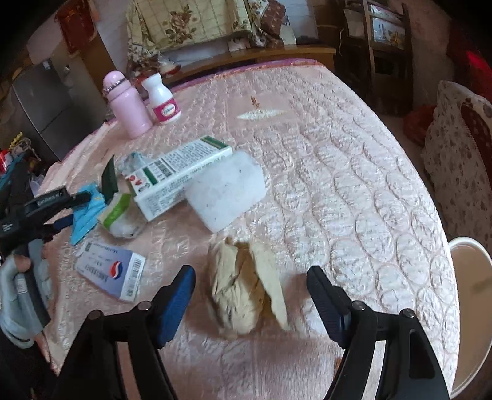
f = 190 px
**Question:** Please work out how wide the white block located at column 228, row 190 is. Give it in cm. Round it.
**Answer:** 6 centimetres

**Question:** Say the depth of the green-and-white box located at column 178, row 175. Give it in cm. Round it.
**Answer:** 15 centimetres

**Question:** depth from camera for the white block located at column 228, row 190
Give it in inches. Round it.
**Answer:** 5 inches

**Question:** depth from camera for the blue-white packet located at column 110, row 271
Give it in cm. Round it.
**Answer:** 14 centimetres

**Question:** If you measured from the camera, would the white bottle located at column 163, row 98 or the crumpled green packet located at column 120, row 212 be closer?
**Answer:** the crumpled green packet

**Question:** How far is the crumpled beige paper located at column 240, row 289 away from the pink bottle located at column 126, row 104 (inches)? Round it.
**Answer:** 16 inches

